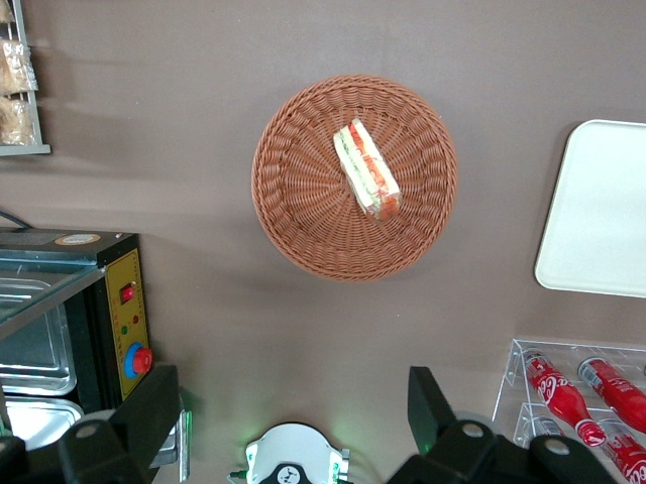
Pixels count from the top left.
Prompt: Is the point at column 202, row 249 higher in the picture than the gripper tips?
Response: yes

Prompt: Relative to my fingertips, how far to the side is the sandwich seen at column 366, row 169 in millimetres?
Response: 68 right

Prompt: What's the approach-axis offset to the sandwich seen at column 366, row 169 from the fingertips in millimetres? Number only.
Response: 365

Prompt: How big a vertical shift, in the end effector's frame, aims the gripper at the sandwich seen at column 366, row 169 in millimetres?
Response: 94 up

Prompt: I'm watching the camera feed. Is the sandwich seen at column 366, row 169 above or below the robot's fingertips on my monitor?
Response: above

